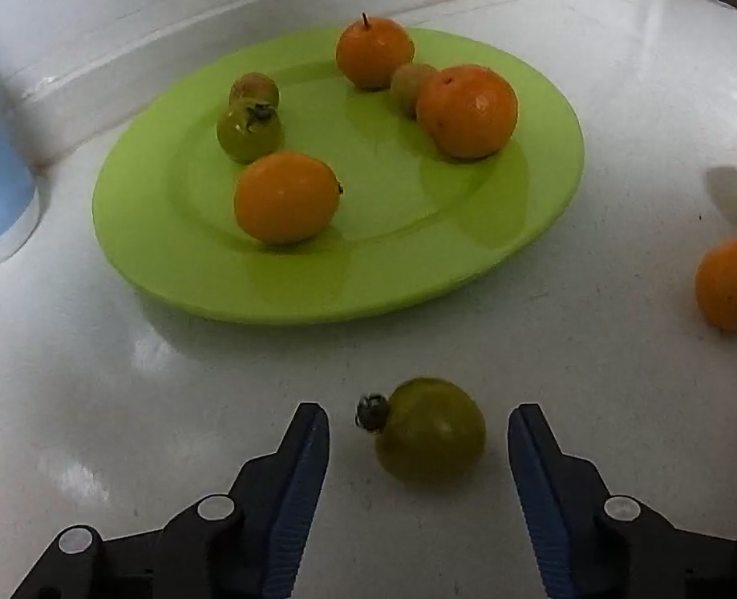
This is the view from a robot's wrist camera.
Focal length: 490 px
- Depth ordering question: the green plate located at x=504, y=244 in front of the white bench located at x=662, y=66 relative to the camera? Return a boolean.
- true
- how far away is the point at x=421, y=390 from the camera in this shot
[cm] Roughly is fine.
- 12 cm
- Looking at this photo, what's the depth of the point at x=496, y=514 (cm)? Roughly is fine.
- 12 cm
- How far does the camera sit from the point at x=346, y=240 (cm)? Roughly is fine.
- 18 cm
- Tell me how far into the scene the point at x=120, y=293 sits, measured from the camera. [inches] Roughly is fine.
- 7 in
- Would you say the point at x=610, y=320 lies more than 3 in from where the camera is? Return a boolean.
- true
